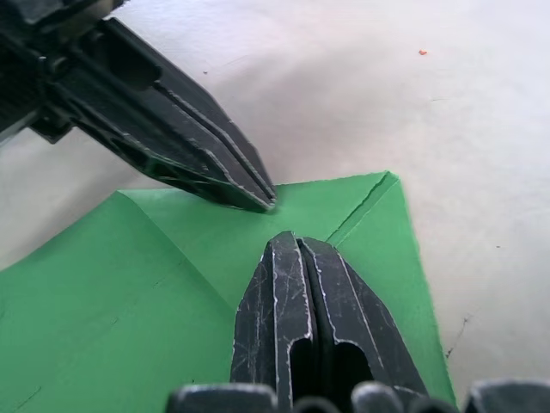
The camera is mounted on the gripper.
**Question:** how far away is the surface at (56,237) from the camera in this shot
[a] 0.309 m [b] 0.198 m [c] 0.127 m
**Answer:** c

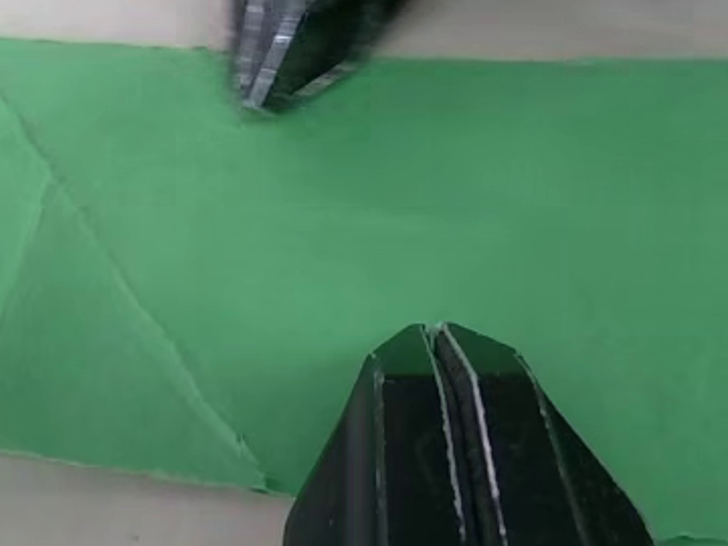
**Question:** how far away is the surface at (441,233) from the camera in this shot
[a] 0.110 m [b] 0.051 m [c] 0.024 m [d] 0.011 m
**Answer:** a

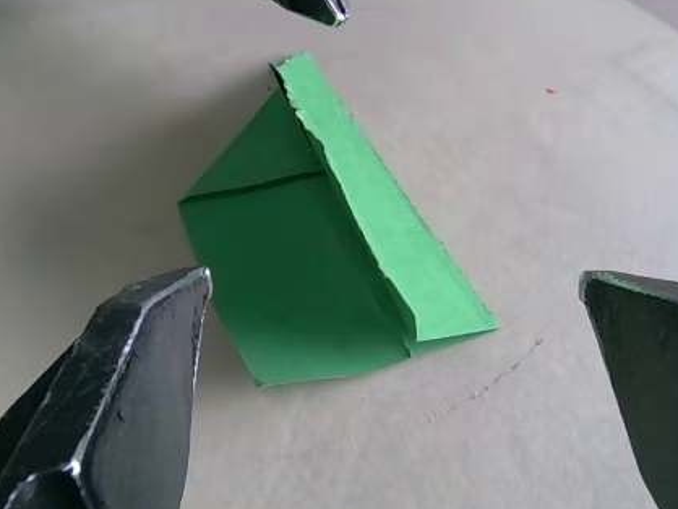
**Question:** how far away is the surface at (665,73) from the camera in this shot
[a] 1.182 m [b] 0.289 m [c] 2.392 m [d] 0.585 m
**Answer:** b

